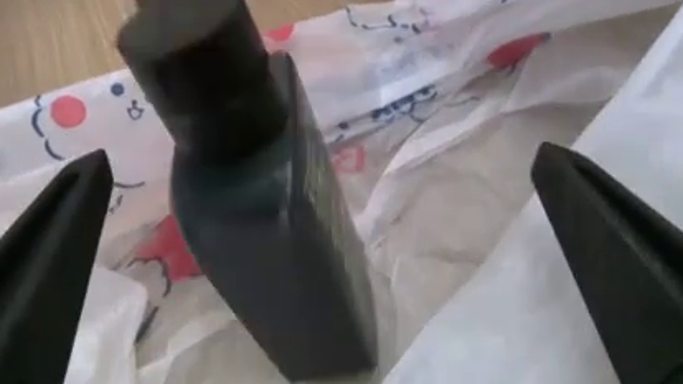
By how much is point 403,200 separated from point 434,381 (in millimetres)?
117

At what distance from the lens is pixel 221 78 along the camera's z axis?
4.49 inches

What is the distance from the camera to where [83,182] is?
0.103 meters

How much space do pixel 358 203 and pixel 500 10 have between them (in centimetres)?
10.0

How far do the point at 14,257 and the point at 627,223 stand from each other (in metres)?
0.105

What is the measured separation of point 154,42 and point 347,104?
0.148 metres

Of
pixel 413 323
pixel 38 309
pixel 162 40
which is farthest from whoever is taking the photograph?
pixel 413 323

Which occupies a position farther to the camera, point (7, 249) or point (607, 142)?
point (607, 142)

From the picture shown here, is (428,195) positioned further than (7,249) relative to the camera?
Yes

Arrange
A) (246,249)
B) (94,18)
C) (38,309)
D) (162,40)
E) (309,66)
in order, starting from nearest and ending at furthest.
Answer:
(38,309)
(162,40)
(246,249)
(309,66)
(94,18)

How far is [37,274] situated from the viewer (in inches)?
3.20

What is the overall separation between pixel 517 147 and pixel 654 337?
15.4 cm

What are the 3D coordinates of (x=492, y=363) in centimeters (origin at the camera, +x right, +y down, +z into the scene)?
(3.3, 3.8, 12.2)

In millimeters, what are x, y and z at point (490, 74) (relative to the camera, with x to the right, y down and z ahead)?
(69, -55, 263)

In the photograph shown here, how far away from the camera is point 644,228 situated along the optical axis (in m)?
0.097

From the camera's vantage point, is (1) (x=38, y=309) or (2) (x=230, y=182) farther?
(2) (x=230, y=182)

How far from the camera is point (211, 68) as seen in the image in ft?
0.365

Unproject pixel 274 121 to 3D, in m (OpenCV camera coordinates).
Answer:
(-0.017, -0.017, 0.131)

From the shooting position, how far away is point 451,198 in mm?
228

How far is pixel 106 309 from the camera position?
0.687ft

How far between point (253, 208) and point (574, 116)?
6.41 inches

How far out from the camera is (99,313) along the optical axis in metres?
0.206

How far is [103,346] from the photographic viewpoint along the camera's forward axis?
0.198 m
